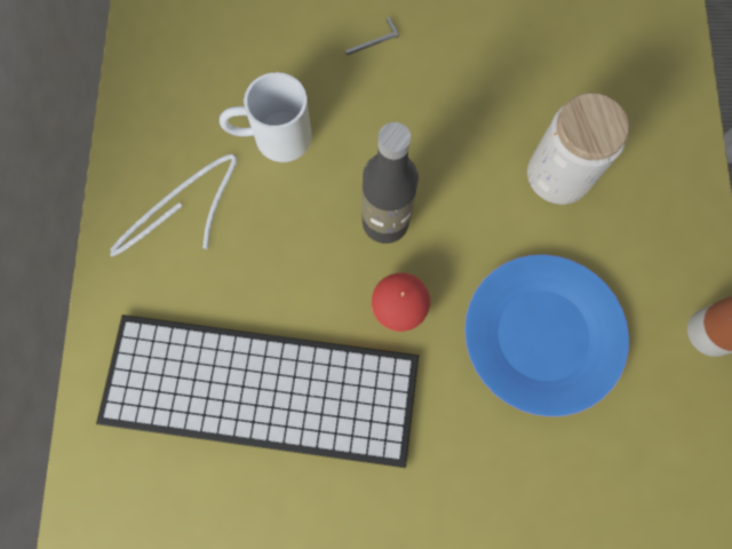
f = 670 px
Q: the jar located at (578,148) or the mug located at (275,109) nearer to camera
Answer in JSON.
A: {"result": "jar"}
Q: In this photo, does the plate located at (547,335) lie less than 50 inches from the point the shot was taken from? Answer in JSON.
A: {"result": true}
Q: i need the depth for point (487,483)
I need it in inches. Answer in JSON.
A: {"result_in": 30.3}
Q: Need depth of point (533,332) from the camera. I need it in inches. Answer in JSON.
A: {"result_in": 31.9}
Q: Depth of point (603,197) from the viewer? I need it in inches. Answer in JSON.
A: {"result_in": 33.9}
Q: Report the depth value at point (590,431). I need it in inches. Answer in JSON.
A: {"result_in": 30.9}
Q: Where along the depth axis is point (668,461), counting from the camera? I need it in inches. Answer in JSON.
A: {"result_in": 30.6}
Q: How far is point (620,204) from where the picture was taken? I need it in inches. Answer in JSON.
A: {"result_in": 33.9}
